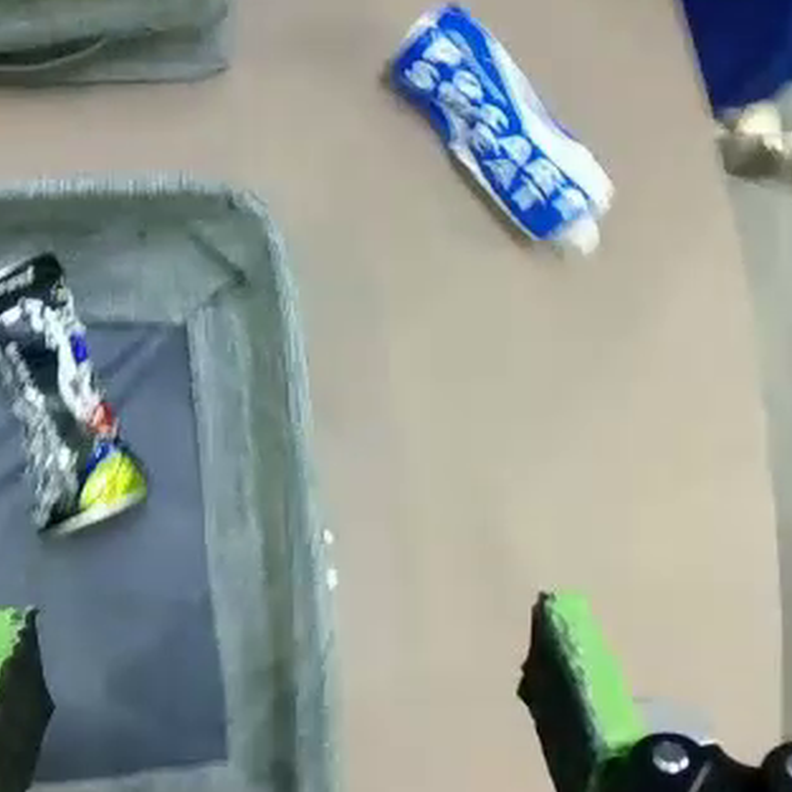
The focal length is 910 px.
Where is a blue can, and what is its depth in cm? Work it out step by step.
Location: (456, 69)
Edge pixels: (415, 26), (595, 245)
Apparent size = sqrt((595 - 415)^2 + (245 - 26)^2) = 283 px
Actual size ≈ 14.1 cm
Depth = focal length * actual size / apparent size = 910 * 14.1 / 283 = 45.3 cm
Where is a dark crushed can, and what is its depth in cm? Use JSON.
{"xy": [18, 322], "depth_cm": 35.5}
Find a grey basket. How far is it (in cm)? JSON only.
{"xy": [125, 13], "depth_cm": 36.9}
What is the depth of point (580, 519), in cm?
45.5
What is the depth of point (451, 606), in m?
0.432
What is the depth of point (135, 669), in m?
0.388
